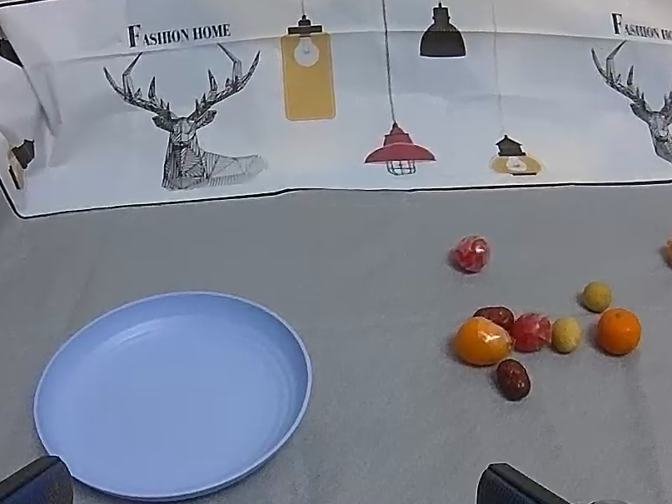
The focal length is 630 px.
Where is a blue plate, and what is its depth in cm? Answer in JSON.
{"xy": [172, 397], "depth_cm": 44.6}
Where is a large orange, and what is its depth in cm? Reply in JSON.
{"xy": [616, 329], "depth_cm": 44.0}
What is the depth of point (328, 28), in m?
0.694
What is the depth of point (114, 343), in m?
0.489
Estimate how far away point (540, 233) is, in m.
0.575
